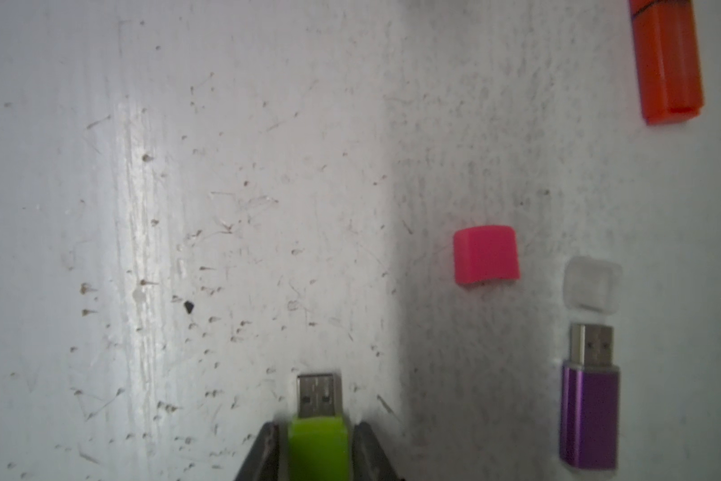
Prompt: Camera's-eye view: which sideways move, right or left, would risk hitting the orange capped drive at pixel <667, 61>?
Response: right

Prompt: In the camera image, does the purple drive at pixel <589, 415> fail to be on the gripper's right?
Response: no

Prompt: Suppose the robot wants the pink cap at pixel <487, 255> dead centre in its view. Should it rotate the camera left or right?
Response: right

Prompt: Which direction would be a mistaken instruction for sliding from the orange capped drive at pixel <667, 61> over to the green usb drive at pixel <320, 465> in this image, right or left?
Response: right

